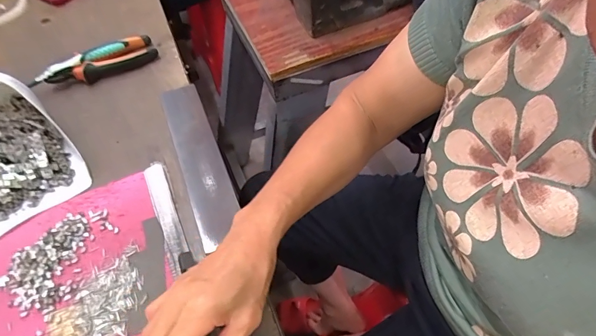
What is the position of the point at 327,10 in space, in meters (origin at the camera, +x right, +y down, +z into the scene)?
(0.047, -0.246, 0.588)

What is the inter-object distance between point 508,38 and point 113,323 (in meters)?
0.400

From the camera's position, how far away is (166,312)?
284mm

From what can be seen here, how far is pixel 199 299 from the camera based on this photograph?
0.890 ft

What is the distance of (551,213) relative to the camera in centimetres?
24.0

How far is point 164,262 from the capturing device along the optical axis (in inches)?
14.95

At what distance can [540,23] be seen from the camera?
0.225 metres

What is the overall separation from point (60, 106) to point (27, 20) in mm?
229

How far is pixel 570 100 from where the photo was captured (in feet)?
0.719

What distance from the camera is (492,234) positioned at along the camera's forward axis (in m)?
0.295

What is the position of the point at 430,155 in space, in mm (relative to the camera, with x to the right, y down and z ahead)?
(123, -11, 350)

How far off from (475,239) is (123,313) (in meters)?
0.321

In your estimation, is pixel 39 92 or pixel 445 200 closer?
pixel 445 200

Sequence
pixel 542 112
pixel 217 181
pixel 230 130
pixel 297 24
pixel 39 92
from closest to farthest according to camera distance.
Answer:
pixel 542 112 < pixel 217 181 < pixel 39 92 < pixel 297 24 < pixel 230 130

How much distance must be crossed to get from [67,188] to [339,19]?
46.1 cm

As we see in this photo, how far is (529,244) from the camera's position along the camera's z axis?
264 millimetres

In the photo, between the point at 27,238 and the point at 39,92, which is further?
the point at 39,92

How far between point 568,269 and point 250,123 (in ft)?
2.984

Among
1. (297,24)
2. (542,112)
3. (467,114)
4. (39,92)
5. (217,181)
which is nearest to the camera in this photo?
(542,112)

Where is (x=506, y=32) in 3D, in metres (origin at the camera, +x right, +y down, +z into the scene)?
(0.142, -0.092, 0.255)

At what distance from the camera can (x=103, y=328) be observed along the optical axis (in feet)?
1.132

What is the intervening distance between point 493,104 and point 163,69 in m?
0.442

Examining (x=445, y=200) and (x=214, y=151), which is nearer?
(x=445, y=200)
